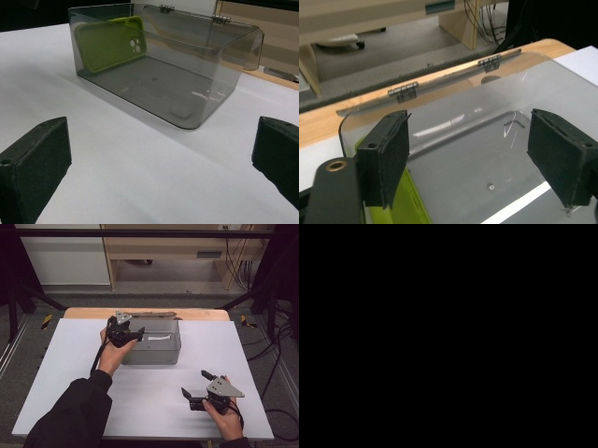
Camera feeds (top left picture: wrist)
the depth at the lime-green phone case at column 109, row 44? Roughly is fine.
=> Roughly 25cm.
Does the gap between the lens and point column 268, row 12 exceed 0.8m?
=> Yes.
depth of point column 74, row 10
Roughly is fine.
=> Roughly 29cm.
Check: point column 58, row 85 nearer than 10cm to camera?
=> No.
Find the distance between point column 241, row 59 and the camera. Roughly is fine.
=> Roughly 27cm.
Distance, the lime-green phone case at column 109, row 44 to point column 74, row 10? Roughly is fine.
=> Roughly 10cm.
